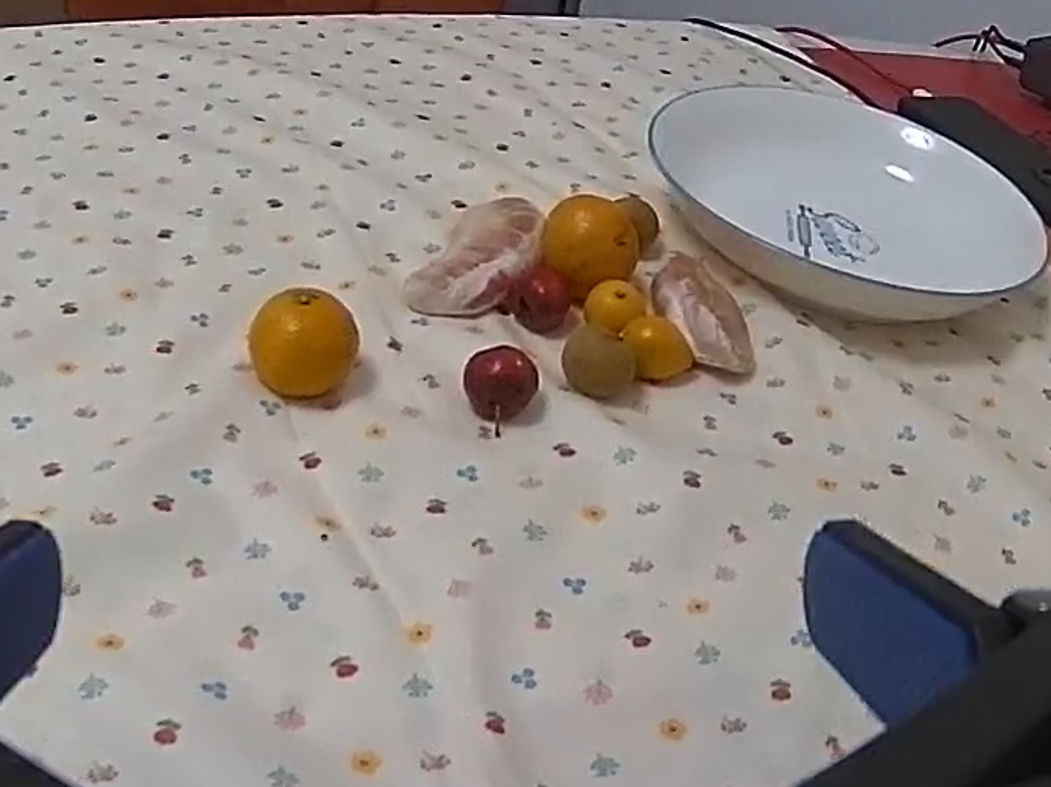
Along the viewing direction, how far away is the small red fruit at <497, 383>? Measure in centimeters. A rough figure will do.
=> The camera is 40 centimeters from the small red fruit at <497, 383>.
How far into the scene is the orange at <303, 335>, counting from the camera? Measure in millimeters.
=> Maybe 389 millimeters.
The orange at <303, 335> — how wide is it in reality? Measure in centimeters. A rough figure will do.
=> 4 centimeters or so.
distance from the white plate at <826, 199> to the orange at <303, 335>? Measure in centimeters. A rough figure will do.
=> I get 32 centimeters.
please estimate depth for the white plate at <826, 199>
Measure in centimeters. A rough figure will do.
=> 58 centimeters from the camera.
